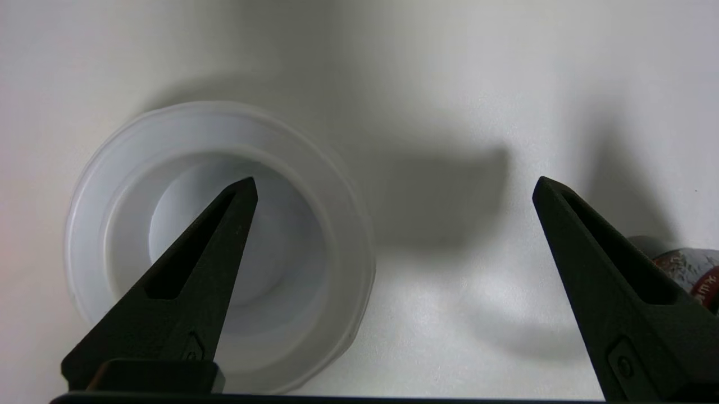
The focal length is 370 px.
deeper object, pixel column 689, row 151 vs pixel column 675, row 293:
Pixel column 689, row 151
range pixel column 424, row 55 to pixel column 232, row 90:
8 cm
camera range to pixel column 232, row 90:
15 cm
pixel column 3, row 279 z distance from camera:
16 cm
pixel column 369, row 47 z distance from camera:
15 cm
camera range to pixel column 424, row 55:
15 cm
